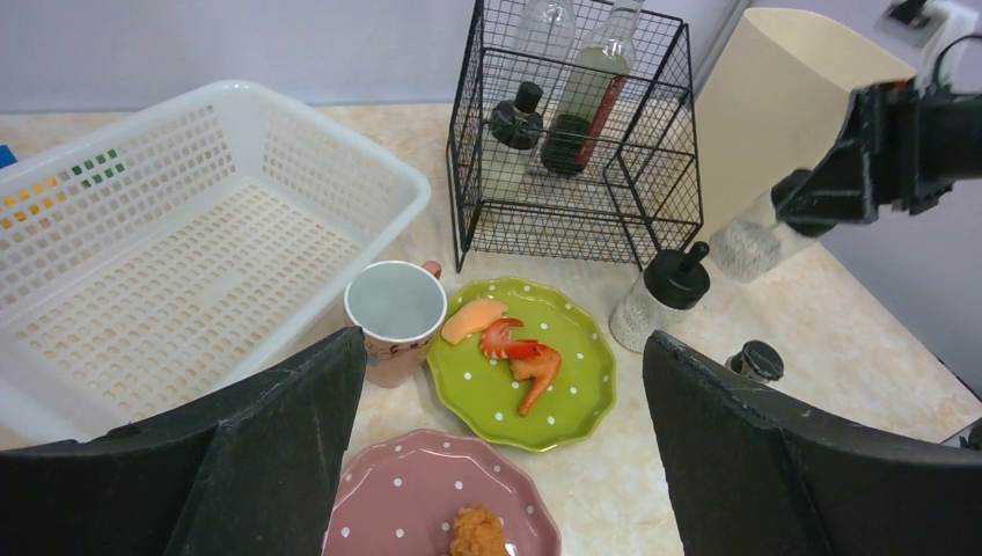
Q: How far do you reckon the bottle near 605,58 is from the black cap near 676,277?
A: approx. 0.256 metres
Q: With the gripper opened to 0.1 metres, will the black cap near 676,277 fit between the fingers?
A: yes
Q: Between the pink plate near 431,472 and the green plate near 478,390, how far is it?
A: approx. 0.089 metres
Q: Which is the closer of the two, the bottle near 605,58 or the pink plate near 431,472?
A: the pink plate
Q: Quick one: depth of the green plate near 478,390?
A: approx. 0.475 metres
